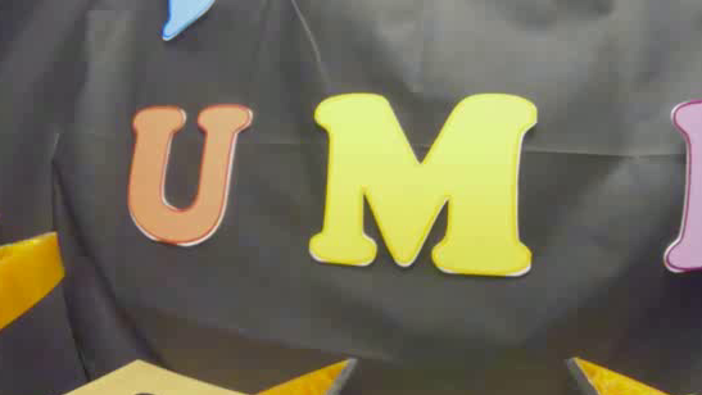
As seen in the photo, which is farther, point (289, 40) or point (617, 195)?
point (289, 40)

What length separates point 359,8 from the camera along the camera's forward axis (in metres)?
0.670

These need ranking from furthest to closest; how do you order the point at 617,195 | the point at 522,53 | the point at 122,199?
the point at 122,199 > the point at 522,53 > the point at 617,195

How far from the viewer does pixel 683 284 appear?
47.5 centimetres

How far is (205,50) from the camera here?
0.758 m

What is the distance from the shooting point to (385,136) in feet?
2.081

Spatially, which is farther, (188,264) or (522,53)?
(188,264)

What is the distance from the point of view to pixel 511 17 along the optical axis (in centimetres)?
59.4

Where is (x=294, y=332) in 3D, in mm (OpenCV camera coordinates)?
(-108, 259, 668)

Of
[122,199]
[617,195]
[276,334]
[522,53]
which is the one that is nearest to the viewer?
[617,195]

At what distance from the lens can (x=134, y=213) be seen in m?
0.764

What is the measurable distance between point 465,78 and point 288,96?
0.307 m

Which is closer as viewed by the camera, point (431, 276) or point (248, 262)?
point (431, 276)

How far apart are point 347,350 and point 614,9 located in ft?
2.678

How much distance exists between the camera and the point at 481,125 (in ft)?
1.923

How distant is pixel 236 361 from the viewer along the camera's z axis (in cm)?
70.7

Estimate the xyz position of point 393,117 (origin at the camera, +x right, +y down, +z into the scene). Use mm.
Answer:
(64, -143, 635)

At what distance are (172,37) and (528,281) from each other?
2.923 ft

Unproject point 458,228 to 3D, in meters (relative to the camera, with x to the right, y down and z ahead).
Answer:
(0.159, 0.054, 0.591)

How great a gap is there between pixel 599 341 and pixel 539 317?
0.123 metres

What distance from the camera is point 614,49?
0.530 m

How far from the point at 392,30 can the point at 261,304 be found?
578mm

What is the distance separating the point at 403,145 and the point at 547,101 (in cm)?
23.8
